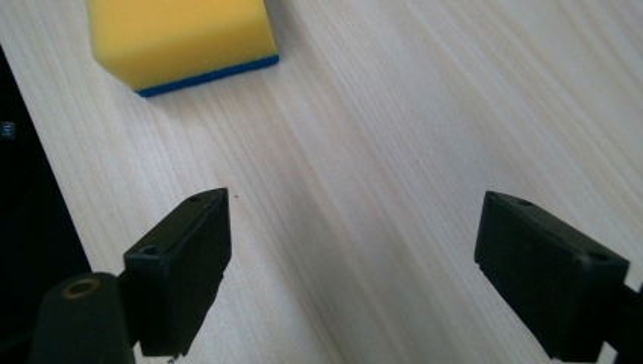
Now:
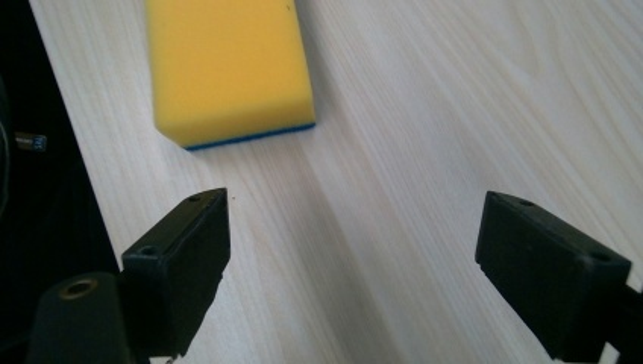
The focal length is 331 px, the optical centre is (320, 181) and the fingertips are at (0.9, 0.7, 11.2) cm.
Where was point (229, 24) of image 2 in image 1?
out of view
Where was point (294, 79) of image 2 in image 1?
out of view
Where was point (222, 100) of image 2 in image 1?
[167, 26]
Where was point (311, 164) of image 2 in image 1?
[283, 112]
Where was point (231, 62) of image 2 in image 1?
out of view
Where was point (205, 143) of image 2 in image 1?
[159, 84]
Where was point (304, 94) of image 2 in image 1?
[255, 11]
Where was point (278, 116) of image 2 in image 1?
[233, 45]
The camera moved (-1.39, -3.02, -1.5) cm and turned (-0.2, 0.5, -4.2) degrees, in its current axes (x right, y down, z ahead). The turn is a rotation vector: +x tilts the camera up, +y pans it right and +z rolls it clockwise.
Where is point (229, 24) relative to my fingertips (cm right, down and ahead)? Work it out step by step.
In image 1: out of view, so can't triangulate
Depth ≈ 14.7 cm
Right of the camera = (x - centre x) · depth / focal length = (229 - 320) · 14.7 / 331 = -4.0 cm
Down from the camera = (y - centre y) · depth / focal length = (24 - 181) · 14.7 / 331 = -7.0 cm
From the fingertips = (right, down, depth) - fingertips = (-4.0, -7.0, 14.7) - (0.9, 0.7, 11.2) = (-4.9, -7.7, 3.5) cm
Between the fingers? no
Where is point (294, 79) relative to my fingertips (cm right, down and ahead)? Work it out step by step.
In image 1: out of view, so can't triangulate
Depth ≈ 14.1 cm
Right of the camera = (x - centre x) · depth / focal length = (294 - 320) · 14.1 / 331 = -1.1 cm
Down from the camera = (y - centre y) · depth / focal length = (79 - 181) · 14.1 / 331 = -4.3 cm
From the fingertips = (right, down, depth) - fingertips = (-1.1, -4.3, 14.1) - (0.9, 0.7, 11.2) = (-2.0, -5.0, 2.9) cm
Between the fingers? no
